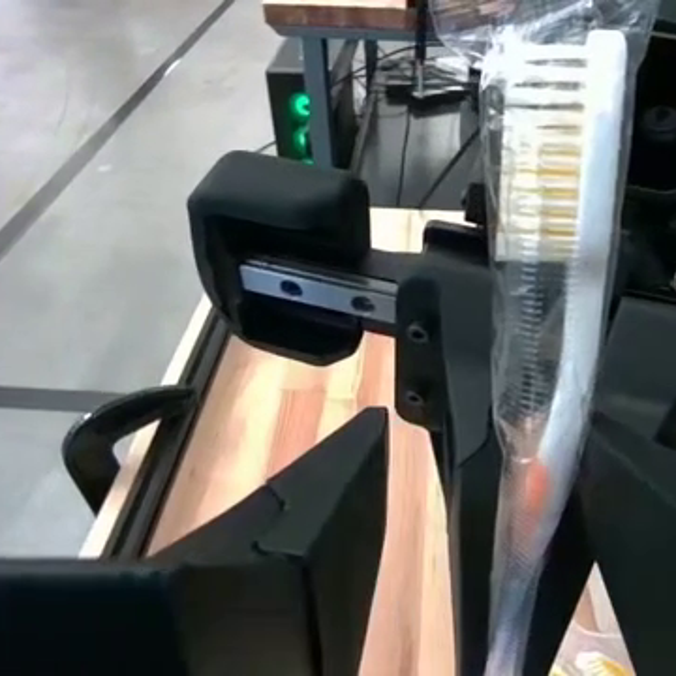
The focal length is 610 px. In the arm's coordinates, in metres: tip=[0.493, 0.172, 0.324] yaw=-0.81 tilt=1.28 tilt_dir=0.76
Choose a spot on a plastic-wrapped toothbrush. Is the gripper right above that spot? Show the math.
Plastic-wrapped toothbrush: at (566, 77)
Where the gripper would land: (486, 480)
Error right in the picture ≈ 0.010 m
Error up in the picture ≈ 0.012 m
Picture right, in the arm's axes = (cos(yaw), sin(yaw)) = (cos(-0.81), sin(-0.81)) = (0.689, -0.724)
Picture up, in the arm's axes = (-sin(yaw), cos(yaw)) = (0.724, 0.689)
Move = error right · picture right + error up · picture up = 0.010 · (0.689, -0.724) + 0.012 · (0.724, 0.689) = (0.016, 0.001) m
Target = tip + move = (0.493, 0.172) + (0.016, 0.001) = (0.509, 0.173) m
Distance to move = √(0.016² + 0.001²) = 0.016 m
Lined up (within 0.02 m)? 0.016 < 0.02, so yes
